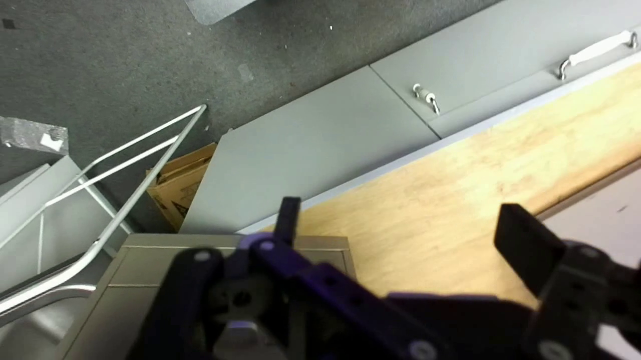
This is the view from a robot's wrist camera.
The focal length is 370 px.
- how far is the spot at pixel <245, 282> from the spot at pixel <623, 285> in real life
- approx. 11.3 cm
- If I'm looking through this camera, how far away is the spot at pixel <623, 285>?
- approx. 11.0 cm
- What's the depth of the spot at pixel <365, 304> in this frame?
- approx. 8.3 cm
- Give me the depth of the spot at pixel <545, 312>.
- approx. 7.9 cm
